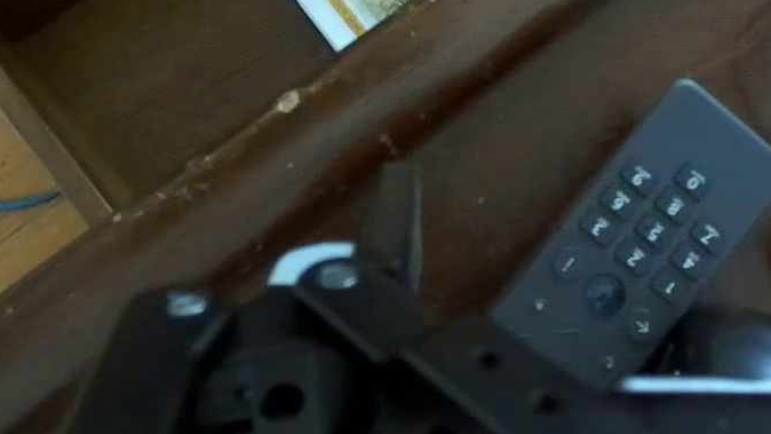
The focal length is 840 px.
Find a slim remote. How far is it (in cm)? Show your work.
Position in the image: (684, 189)
Edges: (583, 193), (702, 286)
Span in pixels = √((702 - 583)² + (286 - 193)²) = 151 px
Actual span ≈ 4.4 cm
Depth = focal length · actual span / span in pixels = 840 · 4.4 / 151 = 24.5 cm
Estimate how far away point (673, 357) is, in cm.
24.7
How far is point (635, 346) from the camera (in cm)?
23.9
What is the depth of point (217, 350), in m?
0.100
